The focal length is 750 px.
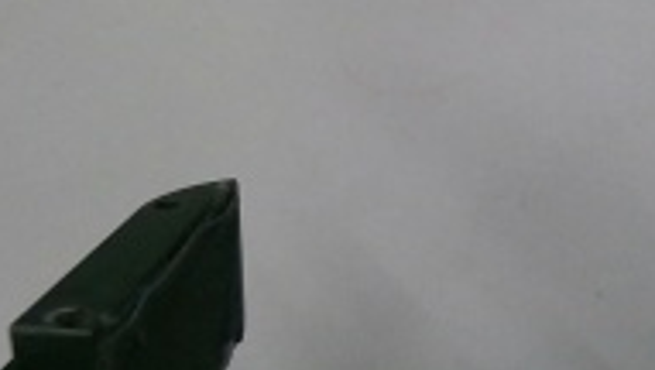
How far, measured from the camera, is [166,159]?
0.178 meters

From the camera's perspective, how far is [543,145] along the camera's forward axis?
0.157 m

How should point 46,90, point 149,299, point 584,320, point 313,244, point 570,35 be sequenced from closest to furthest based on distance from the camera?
point 149,299, point 584,320, point 313,244, point 570,35, point 46,90

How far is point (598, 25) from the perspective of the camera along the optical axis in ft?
0.575

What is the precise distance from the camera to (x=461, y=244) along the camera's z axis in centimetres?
14.7

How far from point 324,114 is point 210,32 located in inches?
1.85

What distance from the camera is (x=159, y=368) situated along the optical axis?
0.244ft

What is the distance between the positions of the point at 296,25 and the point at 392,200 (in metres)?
0.065

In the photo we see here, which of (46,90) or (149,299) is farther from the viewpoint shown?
(46,90)

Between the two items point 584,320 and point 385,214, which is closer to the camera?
point 584,320

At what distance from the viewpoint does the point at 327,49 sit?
190mm

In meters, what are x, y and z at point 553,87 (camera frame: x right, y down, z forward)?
(0.052, -0.023, 0.166)

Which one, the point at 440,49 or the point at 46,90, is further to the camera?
the point at 46,90

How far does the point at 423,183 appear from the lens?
0.158m

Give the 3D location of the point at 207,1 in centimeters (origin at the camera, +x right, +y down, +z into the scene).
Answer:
(-3.2, -5.1, 21.2)

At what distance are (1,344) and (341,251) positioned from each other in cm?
6.7

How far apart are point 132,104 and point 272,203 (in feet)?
0.170

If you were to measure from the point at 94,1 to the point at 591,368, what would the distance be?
0.170 meters

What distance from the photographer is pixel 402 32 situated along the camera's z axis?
0.188m

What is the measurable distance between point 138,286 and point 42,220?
0.367 ft

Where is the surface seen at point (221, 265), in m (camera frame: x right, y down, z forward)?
(-0.012, 0.009, 0.089)

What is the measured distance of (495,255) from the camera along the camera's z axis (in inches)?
5.66

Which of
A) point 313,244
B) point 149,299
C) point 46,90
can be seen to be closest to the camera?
point 149,299
